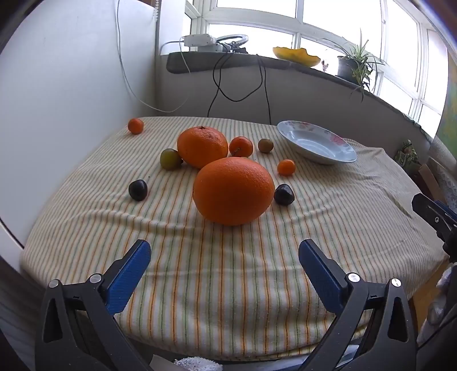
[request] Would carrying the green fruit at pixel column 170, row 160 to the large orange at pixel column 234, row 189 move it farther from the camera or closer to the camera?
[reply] closer
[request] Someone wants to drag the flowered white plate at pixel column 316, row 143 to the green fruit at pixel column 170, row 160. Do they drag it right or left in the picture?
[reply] left
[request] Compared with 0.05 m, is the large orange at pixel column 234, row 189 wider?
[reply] yes
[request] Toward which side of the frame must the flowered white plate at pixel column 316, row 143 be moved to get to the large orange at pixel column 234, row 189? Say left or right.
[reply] left
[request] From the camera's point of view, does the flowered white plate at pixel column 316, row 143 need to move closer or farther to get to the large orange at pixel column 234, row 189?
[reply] closer
